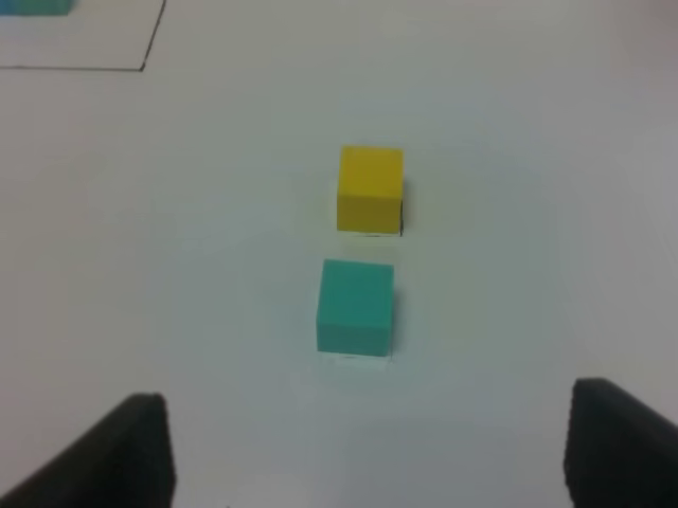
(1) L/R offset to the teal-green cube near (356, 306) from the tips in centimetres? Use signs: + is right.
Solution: +1.2
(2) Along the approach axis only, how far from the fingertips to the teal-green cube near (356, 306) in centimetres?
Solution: 21.5
